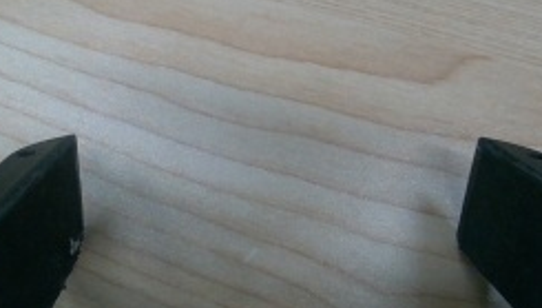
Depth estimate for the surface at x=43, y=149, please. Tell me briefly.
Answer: Maybe 3.2 inches.
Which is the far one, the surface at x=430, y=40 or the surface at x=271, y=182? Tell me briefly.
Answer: The surface at x=430, y=40.
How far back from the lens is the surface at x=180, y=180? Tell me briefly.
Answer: That's 4.2 inches.
